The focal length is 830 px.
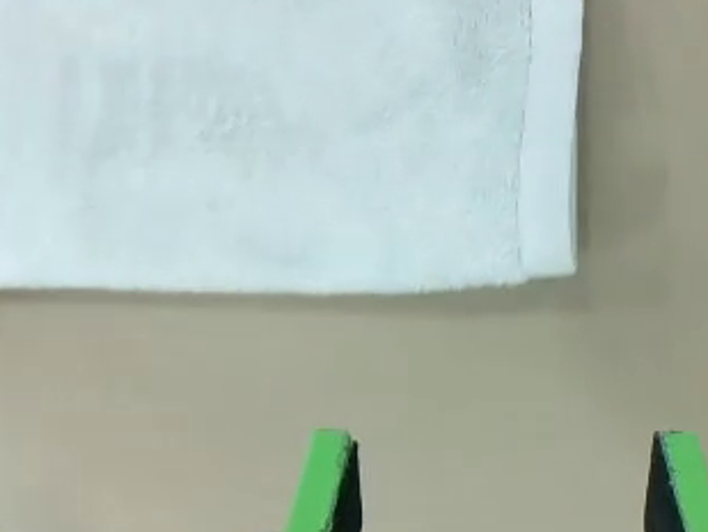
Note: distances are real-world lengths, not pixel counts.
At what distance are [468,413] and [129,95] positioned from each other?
0.612 ft

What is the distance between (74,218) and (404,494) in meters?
0.180

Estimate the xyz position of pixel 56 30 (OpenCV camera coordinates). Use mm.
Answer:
(-129, -97, 329)

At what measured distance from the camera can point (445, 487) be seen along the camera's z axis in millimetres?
331

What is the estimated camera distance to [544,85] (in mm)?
292

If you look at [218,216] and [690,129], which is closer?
[690,129]

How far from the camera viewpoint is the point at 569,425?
315 mm

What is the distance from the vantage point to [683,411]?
0.304m

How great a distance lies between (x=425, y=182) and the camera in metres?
0.308

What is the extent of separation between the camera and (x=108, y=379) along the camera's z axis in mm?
355

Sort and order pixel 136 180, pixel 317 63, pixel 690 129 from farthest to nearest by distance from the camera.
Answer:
pixel 136 180 > pixel 317 63 > pixel 690 129

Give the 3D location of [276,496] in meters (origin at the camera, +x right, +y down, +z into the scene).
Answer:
(-0.035, 0.098, 0.348)

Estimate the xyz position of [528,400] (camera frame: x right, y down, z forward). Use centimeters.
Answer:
(6.7, 5.3, 31.7)

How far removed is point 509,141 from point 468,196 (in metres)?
0.026

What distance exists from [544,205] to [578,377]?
0.069 metres

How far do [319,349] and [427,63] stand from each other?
11.9cm

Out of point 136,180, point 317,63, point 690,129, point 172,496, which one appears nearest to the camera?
point 690,129

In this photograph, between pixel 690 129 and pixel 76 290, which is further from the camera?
pixel 76 290

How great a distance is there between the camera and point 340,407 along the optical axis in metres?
0.333

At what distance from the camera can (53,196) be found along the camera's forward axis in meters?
0.342

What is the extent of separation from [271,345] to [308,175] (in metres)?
0.070

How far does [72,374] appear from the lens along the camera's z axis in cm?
35.8

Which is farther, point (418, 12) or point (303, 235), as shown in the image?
point (303, 235)
